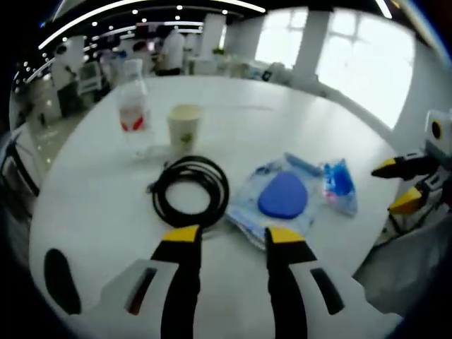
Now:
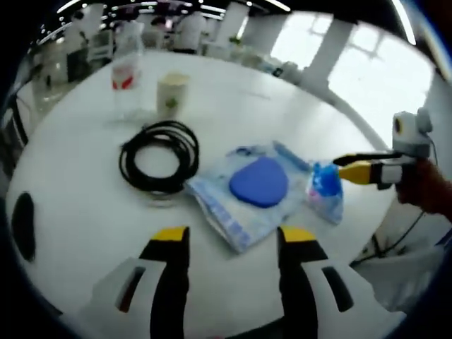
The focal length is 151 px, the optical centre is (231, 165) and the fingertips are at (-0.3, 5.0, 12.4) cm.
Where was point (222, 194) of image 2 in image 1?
[255, 215]
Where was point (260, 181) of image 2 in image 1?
[283, 196]
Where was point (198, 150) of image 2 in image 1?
[226, 183]
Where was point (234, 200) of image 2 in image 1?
[266, 219]
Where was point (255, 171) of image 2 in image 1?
[277, 187]
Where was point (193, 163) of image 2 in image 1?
[224, 194]
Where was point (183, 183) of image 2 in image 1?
[222, 215]
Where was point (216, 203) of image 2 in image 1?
[254, 225]
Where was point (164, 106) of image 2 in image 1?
[180, 141]
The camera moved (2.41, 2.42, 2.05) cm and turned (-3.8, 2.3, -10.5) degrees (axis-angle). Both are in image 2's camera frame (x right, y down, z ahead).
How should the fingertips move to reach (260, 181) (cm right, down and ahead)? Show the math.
Same point in image 1: (283, 196)
Lens distortion: too large to triangulate
Depth ≈ 20.7 cm
Right of the camera = (x - centre x) * depth / focal length = (260 - 231) * 20.7 / 151 = 4.0 cm
Down from the camera = (y - centre y) * depth / focal length = (181 - 165) * 20.7 / 151 = 2.2 cm
From the fingertips = (right, down, depth) - fingertips = (4.0, 2.2, 20.7) - (-0.3, 5.0, 12.4) = (4.3, -2.8, 8.3) cm
Between the fingers? no
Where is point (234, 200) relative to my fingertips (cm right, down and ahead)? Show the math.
Same point in image 1: (266, 219)
Lens distortion: too large to triangulate
Depth ≈ 17.7 cm
Right of the camera = (x - centre x) * depth / focal length = (234 - 231) * 17.7 / 151 = 0.4 cm
Down from the camera = (y - centre y) * depth / focal length = (200 - 165) * 17.7 / 151 = 4.1 cm
From the fingertips = (right, down, depth) - fingertips = (0.4, 4.1, 17.7) - (-0.3, 5.0, 12.4) = (0.7, -0.9, 5.3) cm
Between the fingers? no
